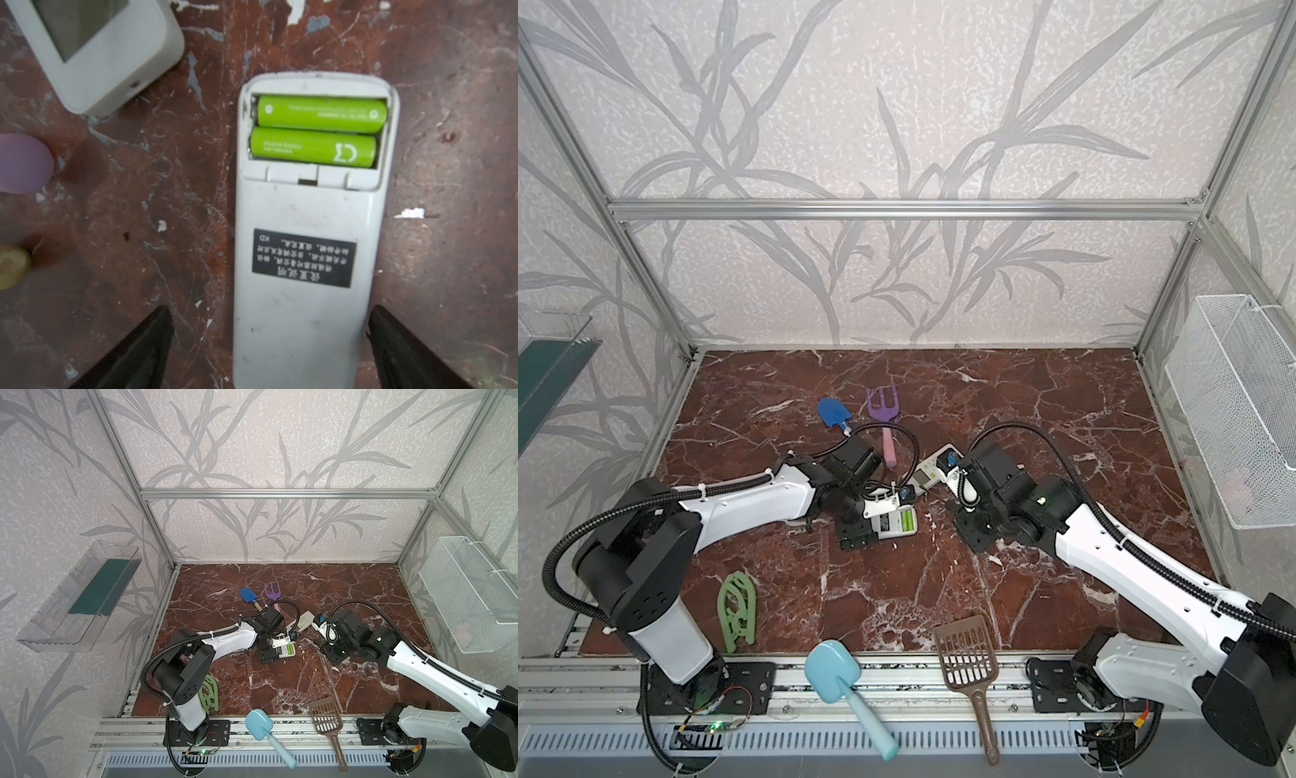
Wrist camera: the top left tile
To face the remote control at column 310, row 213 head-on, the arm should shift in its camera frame up.
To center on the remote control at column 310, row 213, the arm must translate right.
